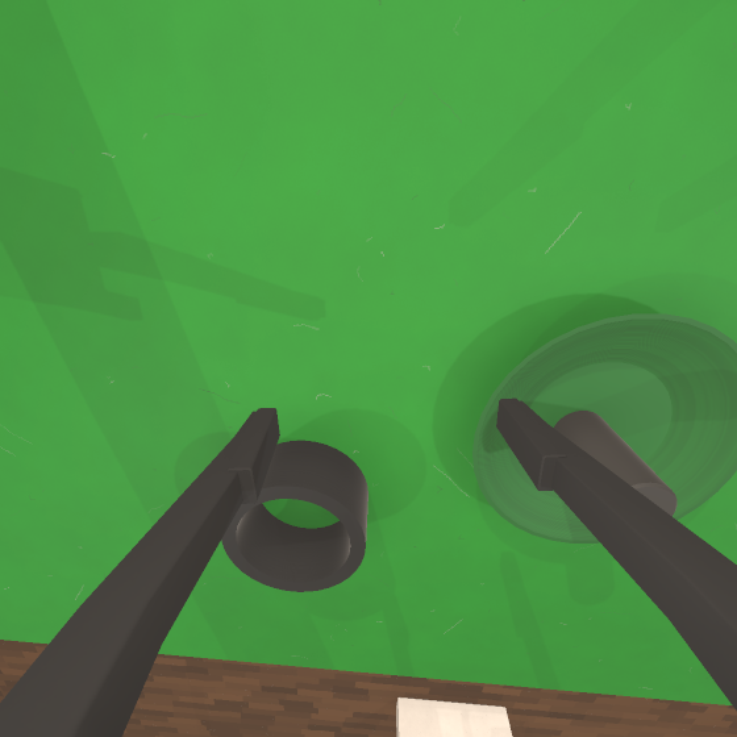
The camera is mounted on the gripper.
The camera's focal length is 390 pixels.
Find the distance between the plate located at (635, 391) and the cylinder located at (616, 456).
6.2 centimetres
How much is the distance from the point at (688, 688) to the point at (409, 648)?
28.5 centimetres
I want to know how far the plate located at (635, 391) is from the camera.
25.0 centimetres
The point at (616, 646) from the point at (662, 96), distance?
44.1 centimetres
